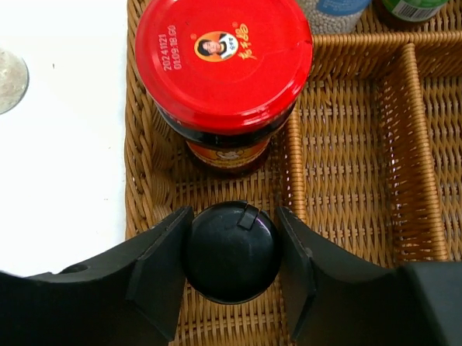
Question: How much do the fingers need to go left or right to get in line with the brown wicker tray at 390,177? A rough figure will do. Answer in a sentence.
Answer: The left-right offset of the brown wicker tray at 390,177 with respect to the end effector is 119 mm to the right.

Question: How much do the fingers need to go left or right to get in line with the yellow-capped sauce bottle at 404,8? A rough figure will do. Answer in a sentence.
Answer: The left-right offset of the yellow-capped sauce bottle at 404,8 with respect to the end effector is 132 mm to the right.

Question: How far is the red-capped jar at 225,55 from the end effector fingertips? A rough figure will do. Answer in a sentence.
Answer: From the end effector fingertips to the red-capped jar at 225,55 it is 73 mm.

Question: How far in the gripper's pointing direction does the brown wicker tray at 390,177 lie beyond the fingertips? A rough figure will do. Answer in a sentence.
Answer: Looking down the gripper's axis, the fingertips are behind the brown wicker tray at 390,177 by 67 mm.

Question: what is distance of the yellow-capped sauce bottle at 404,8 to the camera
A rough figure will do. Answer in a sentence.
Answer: The distance from the camera to the yellow-capped sauce bottle at 404,8 is 235 mm.

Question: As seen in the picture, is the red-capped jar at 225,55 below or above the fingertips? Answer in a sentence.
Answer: The red-capped jar at 225,55 appears above the fingertips in the picture.

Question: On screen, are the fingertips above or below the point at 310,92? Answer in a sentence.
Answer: The fingertips appear below the point at 310,92 in the image.

